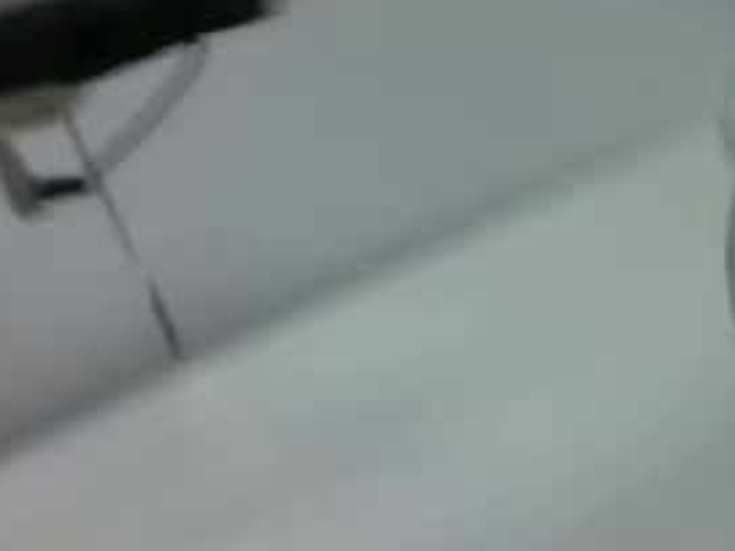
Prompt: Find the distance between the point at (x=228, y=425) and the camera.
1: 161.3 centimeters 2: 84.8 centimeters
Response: 2

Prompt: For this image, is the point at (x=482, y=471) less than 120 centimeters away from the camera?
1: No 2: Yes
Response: 2

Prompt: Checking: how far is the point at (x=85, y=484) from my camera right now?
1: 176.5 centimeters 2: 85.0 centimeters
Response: 2

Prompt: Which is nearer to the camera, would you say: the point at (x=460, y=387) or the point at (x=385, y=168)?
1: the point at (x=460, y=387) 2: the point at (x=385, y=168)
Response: 1

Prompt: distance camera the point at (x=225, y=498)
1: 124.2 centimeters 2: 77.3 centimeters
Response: 2

